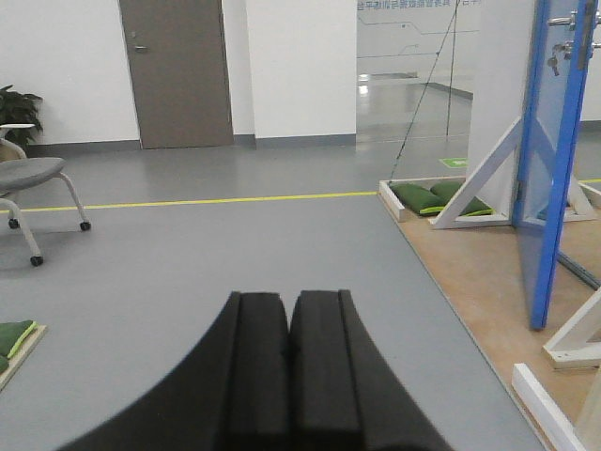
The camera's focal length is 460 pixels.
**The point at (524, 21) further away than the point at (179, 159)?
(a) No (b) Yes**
(a) No

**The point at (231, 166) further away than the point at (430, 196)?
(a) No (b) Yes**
(b) Yes

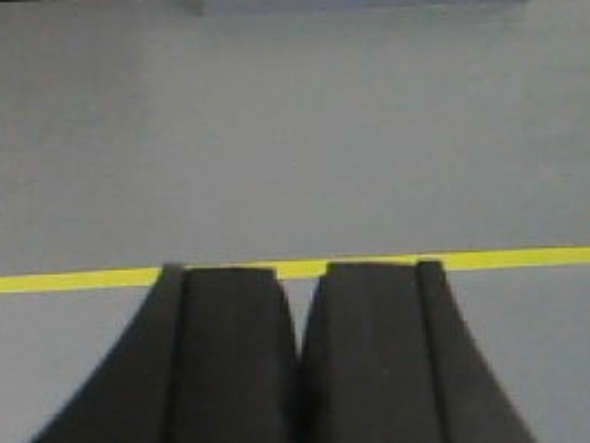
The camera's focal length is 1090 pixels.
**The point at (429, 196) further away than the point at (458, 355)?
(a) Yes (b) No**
(a) Yes

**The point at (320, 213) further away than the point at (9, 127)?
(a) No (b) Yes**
(a) No

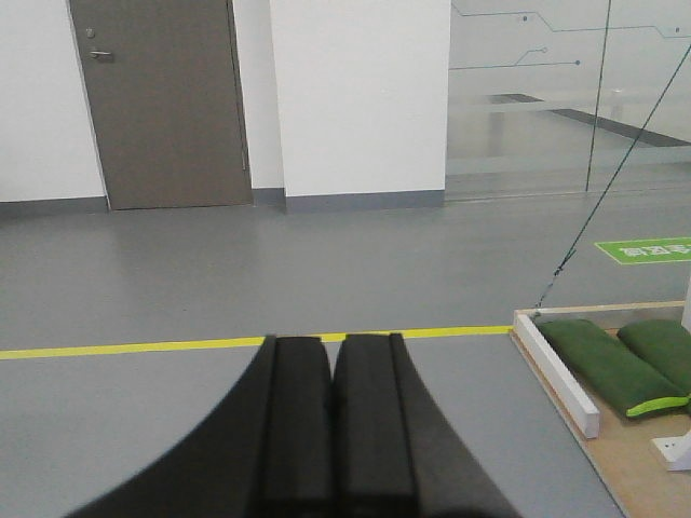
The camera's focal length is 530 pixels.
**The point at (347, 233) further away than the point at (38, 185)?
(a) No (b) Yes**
(a) No

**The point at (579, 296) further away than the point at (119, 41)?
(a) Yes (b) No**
(b) No

